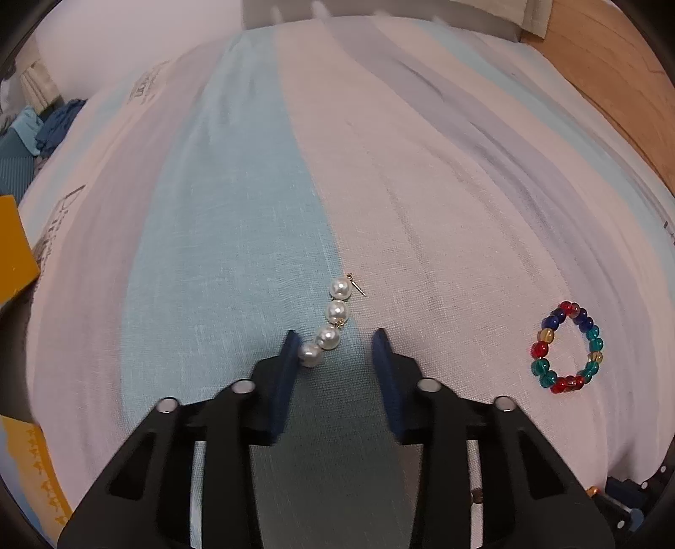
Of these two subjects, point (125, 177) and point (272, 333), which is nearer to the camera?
point (272, 333)

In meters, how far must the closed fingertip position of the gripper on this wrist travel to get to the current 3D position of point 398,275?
0.050

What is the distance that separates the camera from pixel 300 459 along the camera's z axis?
3.74 inches

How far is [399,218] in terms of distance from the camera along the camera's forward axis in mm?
158

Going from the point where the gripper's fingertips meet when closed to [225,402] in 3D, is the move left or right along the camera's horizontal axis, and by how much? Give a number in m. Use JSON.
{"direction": "left", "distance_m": 0.033}

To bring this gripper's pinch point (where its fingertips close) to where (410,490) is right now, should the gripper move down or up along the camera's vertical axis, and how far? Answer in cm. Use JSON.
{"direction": "down", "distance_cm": 6.2}

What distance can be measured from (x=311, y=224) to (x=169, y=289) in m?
0.099

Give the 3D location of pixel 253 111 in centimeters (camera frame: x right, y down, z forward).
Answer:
(-9.8, -19.9, 25.3)

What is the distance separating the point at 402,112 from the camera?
0.784 feet

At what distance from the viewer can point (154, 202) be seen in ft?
0.592

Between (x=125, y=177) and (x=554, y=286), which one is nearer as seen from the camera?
(x=554, y=286)

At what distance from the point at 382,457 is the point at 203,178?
0.232 metres

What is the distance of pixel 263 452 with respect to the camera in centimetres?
9.6

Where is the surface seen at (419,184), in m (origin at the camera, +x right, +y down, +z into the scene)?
(0.061, -0.068, 0.175)

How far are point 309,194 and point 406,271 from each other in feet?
0.280

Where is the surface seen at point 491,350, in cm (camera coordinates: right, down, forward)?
(8.2, 3.8, 11.5)

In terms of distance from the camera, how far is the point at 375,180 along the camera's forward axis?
177 millimetres

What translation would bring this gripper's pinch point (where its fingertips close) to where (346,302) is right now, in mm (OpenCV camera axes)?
(6, -22, 0)

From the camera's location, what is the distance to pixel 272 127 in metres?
0.227

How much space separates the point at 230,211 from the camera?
16.7 centimetres

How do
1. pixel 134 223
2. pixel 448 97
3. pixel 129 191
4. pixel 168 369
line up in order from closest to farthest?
pixel 168 369 < pixel 134 223 < pixel 129 191 < pixel 448 97

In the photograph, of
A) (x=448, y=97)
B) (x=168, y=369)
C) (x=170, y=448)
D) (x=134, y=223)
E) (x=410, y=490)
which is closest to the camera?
(x=170, y=448)

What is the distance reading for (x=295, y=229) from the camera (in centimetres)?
15.5

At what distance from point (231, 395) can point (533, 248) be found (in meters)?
0.197

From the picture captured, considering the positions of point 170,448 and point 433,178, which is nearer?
point 170,448

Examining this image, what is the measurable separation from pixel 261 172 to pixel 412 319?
156mm

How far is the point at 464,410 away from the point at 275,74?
472 millimetres
